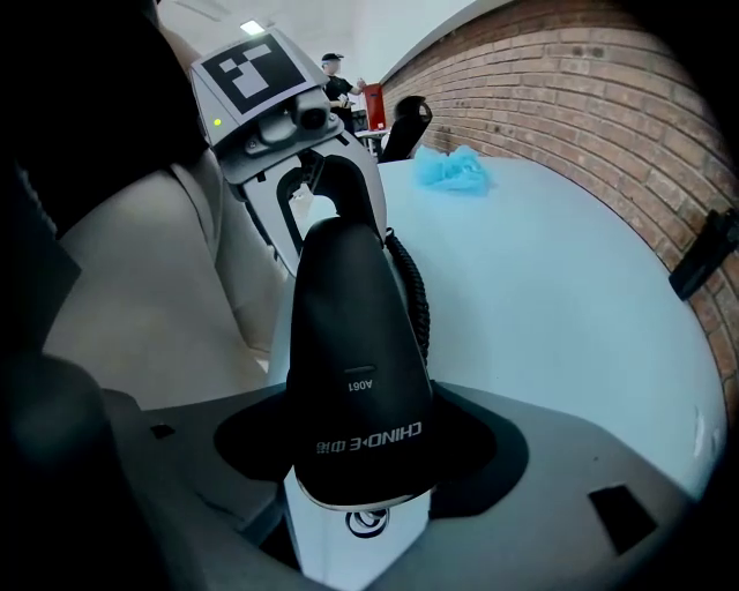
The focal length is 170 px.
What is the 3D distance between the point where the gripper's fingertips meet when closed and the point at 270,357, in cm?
9.6

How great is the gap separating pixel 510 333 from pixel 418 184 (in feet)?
1.03

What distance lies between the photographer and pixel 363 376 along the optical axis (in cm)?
8.5

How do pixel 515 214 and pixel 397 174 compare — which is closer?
pixel 515 214

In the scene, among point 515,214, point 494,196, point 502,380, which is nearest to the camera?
point 502,380

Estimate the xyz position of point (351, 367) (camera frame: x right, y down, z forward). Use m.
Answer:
(-0.010, 0.038, 0.088)

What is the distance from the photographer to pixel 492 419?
53mm

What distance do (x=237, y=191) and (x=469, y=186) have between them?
33.6 cm

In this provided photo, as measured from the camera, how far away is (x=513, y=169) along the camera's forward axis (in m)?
0.35

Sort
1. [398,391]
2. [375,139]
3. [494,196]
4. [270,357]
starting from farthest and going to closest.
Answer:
[375,139] → [494,196] → [270,357] → [398,391]

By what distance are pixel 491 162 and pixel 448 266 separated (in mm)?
512

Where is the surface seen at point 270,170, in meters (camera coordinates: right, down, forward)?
(-0.074, -0.093, 0.103)

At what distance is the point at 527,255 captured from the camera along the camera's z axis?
0.17 metres

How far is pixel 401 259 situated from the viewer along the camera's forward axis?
0.17 m

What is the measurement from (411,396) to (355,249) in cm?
10.4

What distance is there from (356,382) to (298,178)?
0.511ft

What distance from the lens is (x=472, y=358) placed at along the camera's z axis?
120 millimetres

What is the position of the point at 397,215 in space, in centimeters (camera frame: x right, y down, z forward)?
(4.2, -12.1, 25.0)

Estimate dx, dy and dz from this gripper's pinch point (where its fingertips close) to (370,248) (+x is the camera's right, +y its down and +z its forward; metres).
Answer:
(0.007, -0.089, 0.025)

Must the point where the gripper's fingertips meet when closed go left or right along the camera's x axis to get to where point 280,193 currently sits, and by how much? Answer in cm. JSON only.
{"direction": "left", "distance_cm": 6.1}

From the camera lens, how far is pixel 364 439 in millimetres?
65

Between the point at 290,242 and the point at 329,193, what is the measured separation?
0.10 metres

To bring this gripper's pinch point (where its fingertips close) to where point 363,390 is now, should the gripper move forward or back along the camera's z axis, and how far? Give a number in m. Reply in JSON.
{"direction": "back", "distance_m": 0.027}

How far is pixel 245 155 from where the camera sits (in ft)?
0.30

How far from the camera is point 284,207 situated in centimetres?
11.7

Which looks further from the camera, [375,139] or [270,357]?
[375,139]

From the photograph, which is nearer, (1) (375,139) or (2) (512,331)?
(2) (512,331)
